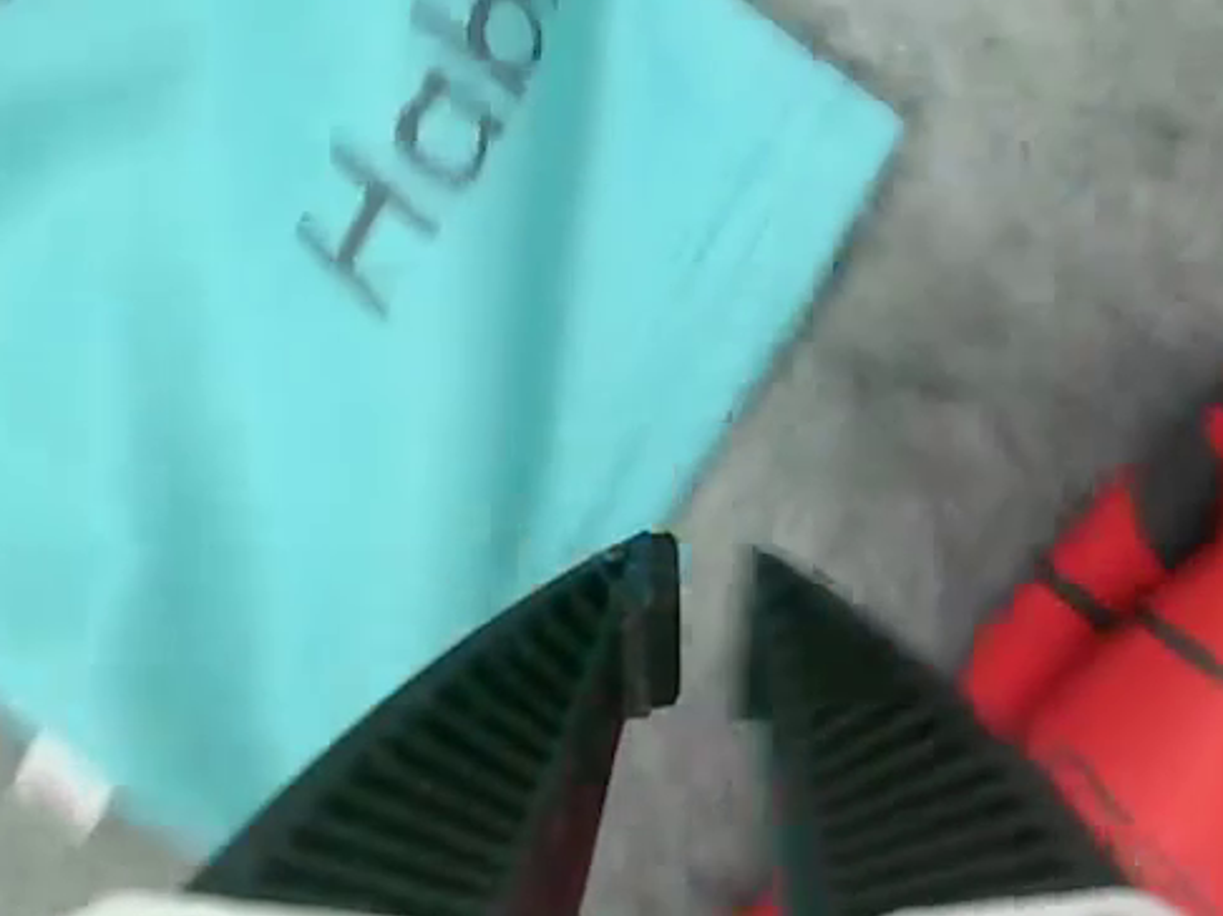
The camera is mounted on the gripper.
the small white tag width across: 1.1 cm
est. length of the small white tag: 1.6 cm
the small white tag z-depth: 18.7 cm
